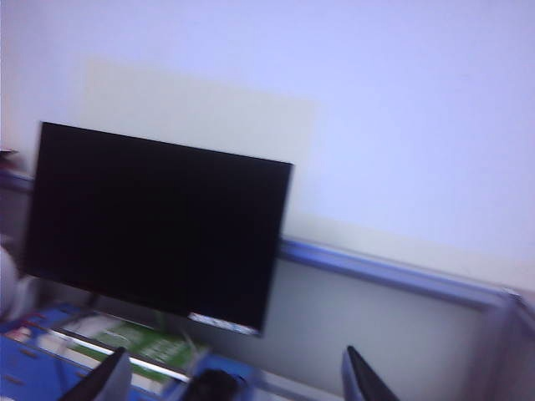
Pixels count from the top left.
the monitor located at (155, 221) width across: 32 cm
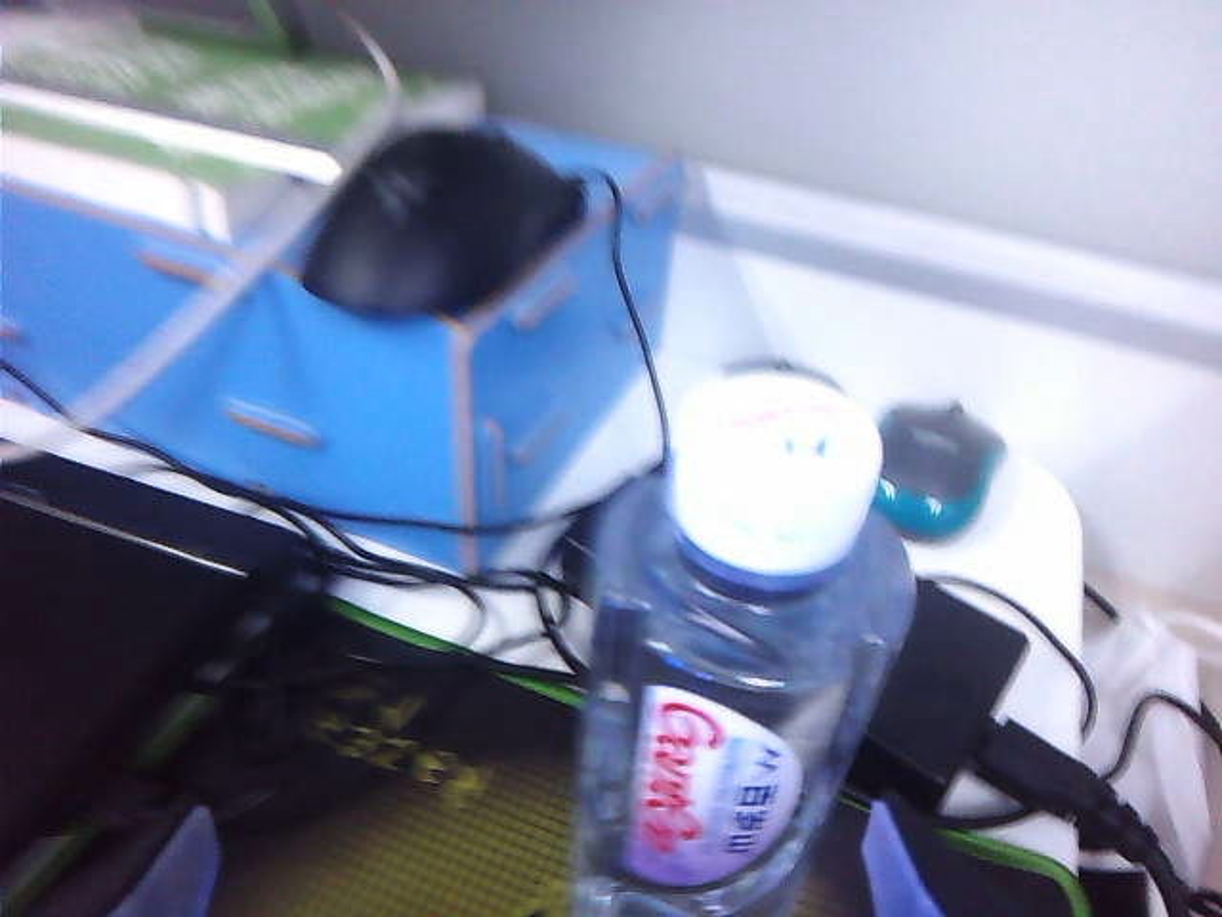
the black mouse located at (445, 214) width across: 7 cm
